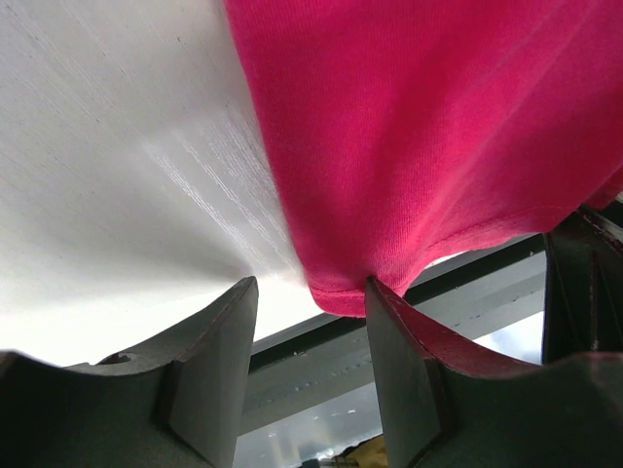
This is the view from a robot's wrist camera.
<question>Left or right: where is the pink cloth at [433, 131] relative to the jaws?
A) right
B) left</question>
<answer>A</answer>
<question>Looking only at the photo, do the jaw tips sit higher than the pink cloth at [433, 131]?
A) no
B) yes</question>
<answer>A</answer>
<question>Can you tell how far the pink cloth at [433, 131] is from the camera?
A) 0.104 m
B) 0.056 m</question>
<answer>A</answer>
